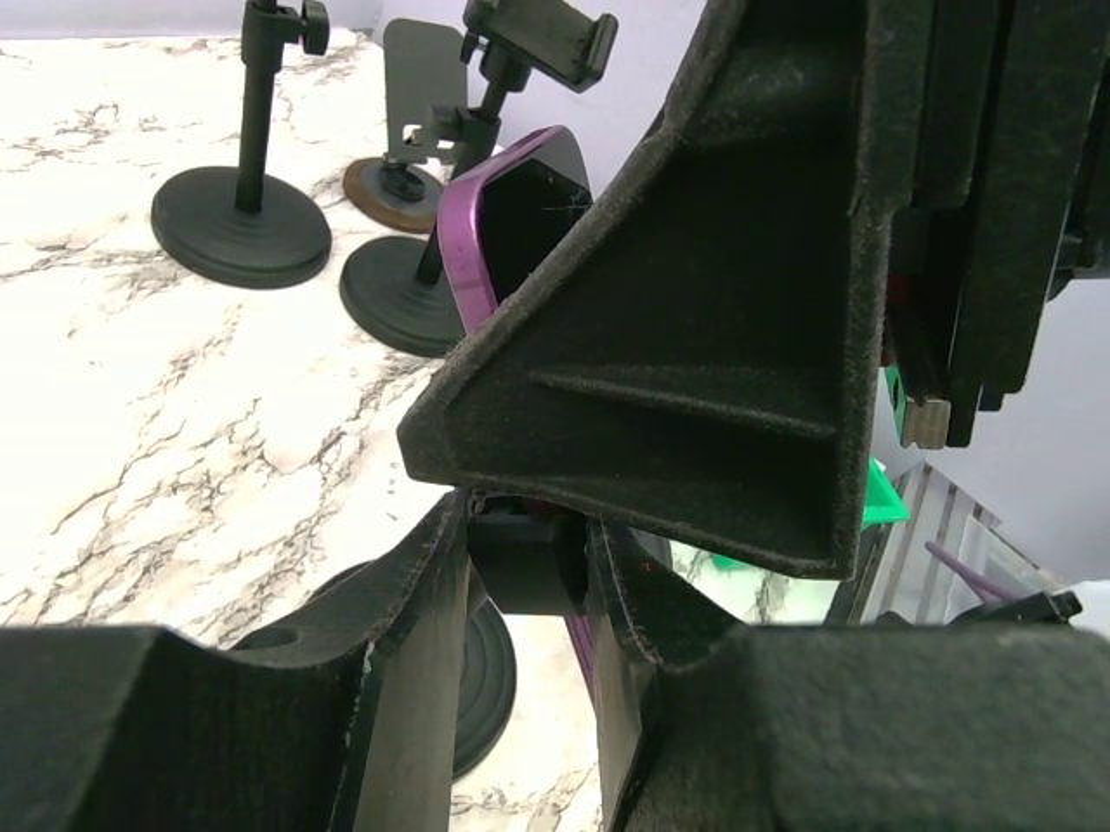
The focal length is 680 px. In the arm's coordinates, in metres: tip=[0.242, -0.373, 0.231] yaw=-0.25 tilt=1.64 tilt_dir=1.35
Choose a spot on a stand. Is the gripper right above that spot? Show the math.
Stand: pixel (517, 564)
Going straight down, the gripper lands at: (344, 786)
Error right in the picture ≈ -0.002 m
Error up in the picture ≈ -0.013 m (as if seen from straight overhead; perspective puts the point's pixel above the landing spot)
Picture right, in the arm's axes = (cos(yaw), sin(yaw)) = (cos(-0.25), sin(-0.25)) = (0.969, -0.247)
Picture up, in the arm's axes = (-sin(yaw), cos(yaw)) = (0.247, 0.969)
Move = error right × picture right + error up × picture up = -0.002 × (0.969, -0.247) + (-0.013) × (0.247, 0.969) = (-0.005, -0.012) m
Goal = tip + move = (0.242, -0.373) + (-0.005, -0.012) = (0.237, -0.385) m
Distance to move = √((-0.005)² + (-0.012)²) = 0.013 m
Lined up (within 0.02 m)? 0.013 < 0.02, so yes
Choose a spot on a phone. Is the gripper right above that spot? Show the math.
Phone: pixel (507, 196)
Going straight down, the gripper lands at: (344, 786)
Error right in the picture ≈ -0.027 m (as if seen from straight overhead; perspective puts the point's pixel right of the landing spot)
Error up in the picture ≈ 0.026 m
Picture right, in the arm's axes = (cos(yaw), sin(yaw)) = (cos(-0.25), sin(-0.25)) = (0.969, -0.247)
Picture up, in the arm's axes = (-sin(yaw), cos(yaw)) = (0.247, 0.969)
Move = error right × picture right + error up × picture up = -0.027 × (0.969, -0.247) + 0.026 × (0.247, 0.969) = (-0.020, 0.032) m
Goal = tip + move = (0.242, -0.373) + (-0.020, 0.032) = (0.222, -0.341) m
Distance to move = √((-0.020)² + 0.032²) = 0.038 m
Lined up (within 0.02 m)? 0.038 ≥ 0.02, so no
